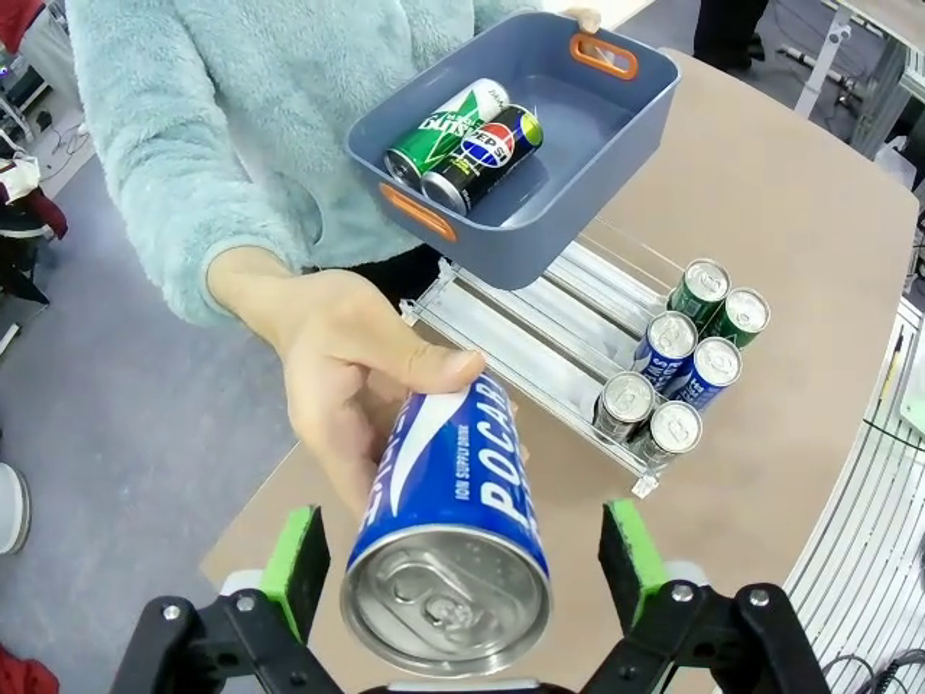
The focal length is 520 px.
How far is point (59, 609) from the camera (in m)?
1.369
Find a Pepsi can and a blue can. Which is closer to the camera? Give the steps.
Pepsi can: at (489, 152), depth: about 42.1 cm
Blue can: at (667, 346), depth: about 48.5 cm
Compare the depths: 42.1 < 48.5
Closer to the camera: Pepsi can
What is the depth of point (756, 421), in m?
0.583
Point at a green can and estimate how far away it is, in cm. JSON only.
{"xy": [483, 100], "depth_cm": 44.7}
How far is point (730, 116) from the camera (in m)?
0.770
